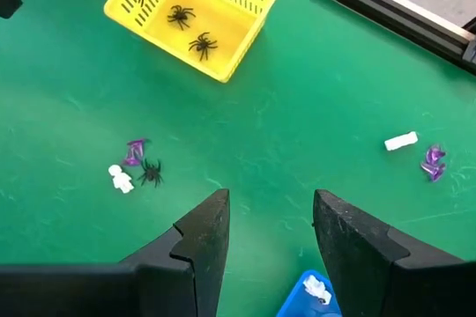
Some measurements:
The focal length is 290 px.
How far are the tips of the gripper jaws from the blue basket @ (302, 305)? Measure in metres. 0.239 metres
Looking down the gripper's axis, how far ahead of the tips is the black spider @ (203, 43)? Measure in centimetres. 26.8 centimetres
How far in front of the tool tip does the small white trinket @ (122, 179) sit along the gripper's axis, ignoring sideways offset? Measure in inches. 8.0 inches
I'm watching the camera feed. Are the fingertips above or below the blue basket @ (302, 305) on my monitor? above
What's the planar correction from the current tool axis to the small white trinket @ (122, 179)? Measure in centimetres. left: 15.9 centimetres, then down: 8.4 centimetres
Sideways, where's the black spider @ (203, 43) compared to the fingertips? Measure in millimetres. left: 68 millimetres
